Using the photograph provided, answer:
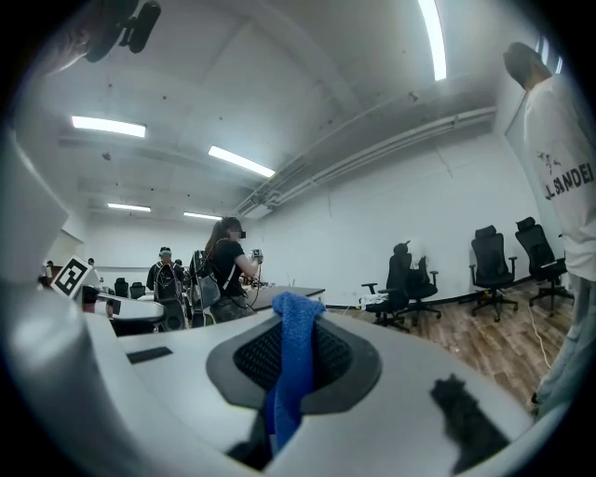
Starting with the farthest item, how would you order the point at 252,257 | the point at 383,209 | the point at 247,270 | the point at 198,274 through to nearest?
the point at 383,209 → the point at 252,257 → the point at 247,270 → the point at 198,274

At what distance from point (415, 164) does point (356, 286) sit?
263.5 centimetres

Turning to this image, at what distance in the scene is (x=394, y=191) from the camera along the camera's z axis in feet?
7.453

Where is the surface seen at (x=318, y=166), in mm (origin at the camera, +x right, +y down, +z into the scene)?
(430, -1835, 3226)

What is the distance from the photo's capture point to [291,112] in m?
2.094

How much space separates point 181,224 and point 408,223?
6372 millimetres

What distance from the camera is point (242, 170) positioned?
10.234ft

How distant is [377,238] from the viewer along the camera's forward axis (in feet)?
8.037

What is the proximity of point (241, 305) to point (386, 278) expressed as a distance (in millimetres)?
2389

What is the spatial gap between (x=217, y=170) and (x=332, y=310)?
4.182 meters

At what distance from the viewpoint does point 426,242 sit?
1.878 metres

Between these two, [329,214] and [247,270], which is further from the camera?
[329,214]

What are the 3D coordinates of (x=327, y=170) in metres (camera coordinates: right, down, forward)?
(0.502, -1.354, 2.551)

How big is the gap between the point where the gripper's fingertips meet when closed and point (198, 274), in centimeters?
106.5

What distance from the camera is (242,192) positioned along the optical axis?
156.95 inches

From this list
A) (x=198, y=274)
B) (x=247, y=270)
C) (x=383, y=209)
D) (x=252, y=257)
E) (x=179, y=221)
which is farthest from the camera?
(x=179, y=221)

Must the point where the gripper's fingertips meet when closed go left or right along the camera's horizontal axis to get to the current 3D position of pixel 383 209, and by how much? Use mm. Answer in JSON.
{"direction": "right", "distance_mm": 1547}

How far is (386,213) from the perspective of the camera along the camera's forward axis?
2.353 meters

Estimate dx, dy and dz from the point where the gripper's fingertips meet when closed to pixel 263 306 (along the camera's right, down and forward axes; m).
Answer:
(-0.328, 0.528, 1.030)

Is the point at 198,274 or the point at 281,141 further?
the point at 281,141

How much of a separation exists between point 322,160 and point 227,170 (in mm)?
2342

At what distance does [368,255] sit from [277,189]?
9.495 feet

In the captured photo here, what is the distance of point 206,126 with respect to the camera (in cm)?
185.4

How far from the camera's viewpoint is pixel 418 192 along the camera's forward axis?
1.983 metres

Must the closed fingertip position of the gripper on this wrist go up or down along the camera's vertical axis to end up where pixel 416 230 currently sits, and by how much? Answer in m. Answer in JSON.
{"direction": "up", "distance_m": 0.220}

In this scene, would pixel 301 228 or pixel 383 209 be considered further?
pixel 301 228

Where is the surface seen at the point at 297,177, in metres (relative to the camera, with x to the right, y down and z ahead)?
(-0.109, -1.701, 3.603)
